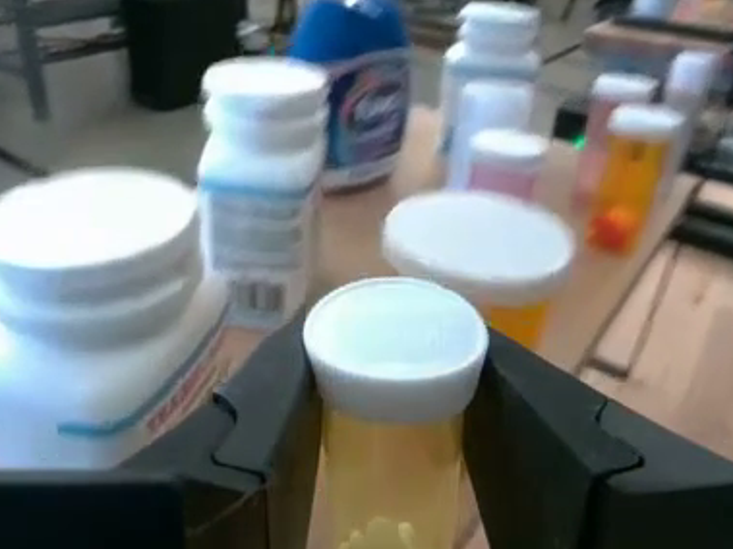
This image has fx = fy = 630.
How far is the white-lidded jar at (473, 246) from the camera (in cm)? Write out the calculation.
Physical size ≈ 4.4 cm
Edges: (395, 207), (557, 288)
Size in pixels = √((557 - 395)² + (288 - 207)²) = 181 px
Depth = focal length · physical size / size in pixels = 630 · 4.4 / 181 = 15.3 cm
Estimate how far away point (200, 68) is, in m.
3.365
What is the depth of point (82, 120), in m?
3.127
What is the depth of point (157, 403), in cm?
11.3
